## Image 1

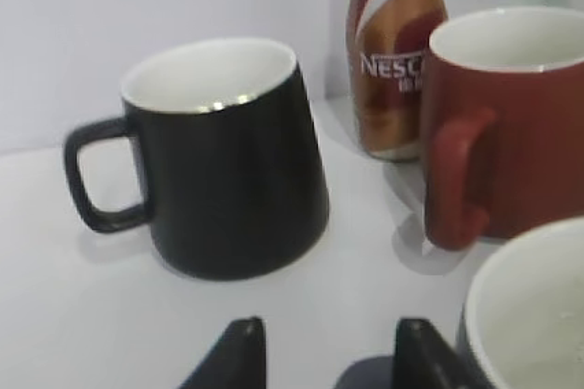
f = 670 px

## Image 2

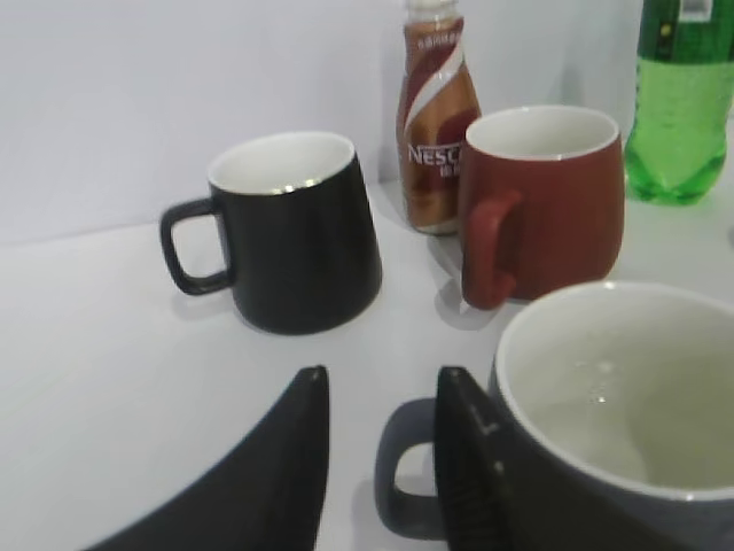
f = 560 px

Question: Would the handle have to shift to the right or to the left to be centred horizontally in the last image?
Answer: left

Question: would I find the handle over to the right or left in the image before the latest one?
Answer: right

